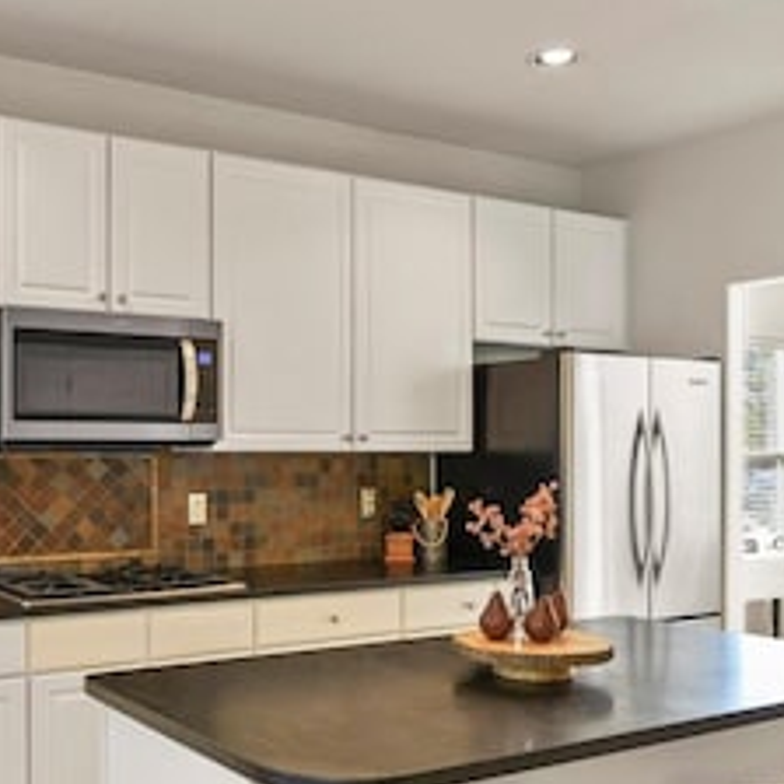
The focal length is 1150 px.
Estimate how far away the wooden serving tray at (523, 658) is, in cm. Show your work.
Edge pixels: (461, 653), (614, 652)
Real size ~ 29.5 cm
Size in pixels = sqrt((614 - 461)**2 + (653 - 652)**2) = 153 px
Distance from the camera = focal length * real size / size in pixels = 1150 * 29.5 / 153 = 221.7 cm
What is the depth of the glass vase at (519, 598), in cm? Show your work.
Edge pixels: (516, 555), (523, 640)
Real size ~ 17.6 cm
Size in pixels = sqrt((523 - 516)**2 + (640 - 555)**2) = 85 px
Distance from the camera = focal length * real size / size in pixels = 1150 * 17.6 / 85 = 238.1 cm
